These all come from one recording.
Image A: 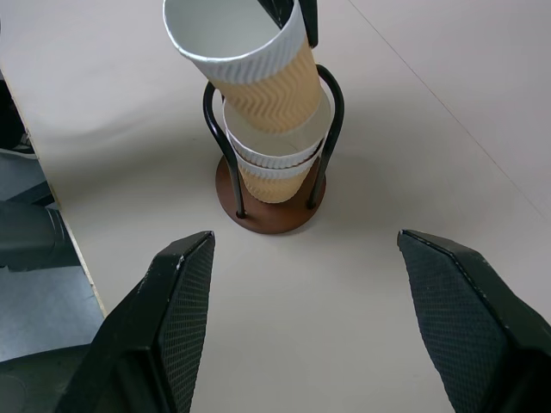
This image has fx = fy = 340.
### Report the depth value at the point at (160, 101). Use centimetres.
36.5

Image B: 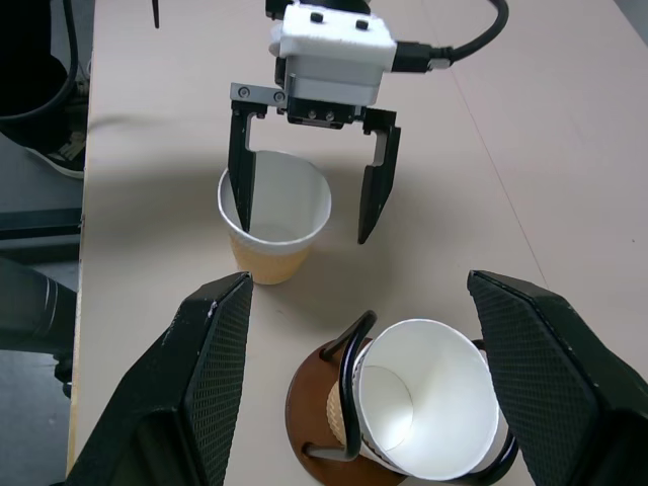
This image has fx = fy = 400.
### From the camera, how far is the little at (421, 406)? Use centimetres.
27.1

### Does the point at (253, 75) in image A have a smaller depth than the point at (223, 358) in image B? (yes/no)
no

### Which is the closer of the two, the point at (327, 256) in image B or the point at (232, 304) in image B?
point at (232, 304) in image B

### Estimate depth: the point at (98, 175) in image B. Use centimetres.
33.6

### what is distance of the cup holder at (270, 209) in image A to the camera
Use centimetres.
32.0

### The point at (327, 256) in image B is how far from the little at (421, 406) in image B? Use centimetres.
13.8

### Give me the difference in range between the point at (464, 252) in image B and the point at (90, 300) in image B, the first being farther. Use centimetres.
9.0

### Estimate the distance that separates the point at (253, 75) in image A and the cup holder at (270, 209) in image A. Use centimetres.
18.8

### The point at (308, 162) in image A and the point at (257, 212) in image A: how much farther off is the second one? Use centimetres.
8.6

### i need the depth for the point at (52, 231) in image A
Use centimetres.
48.6

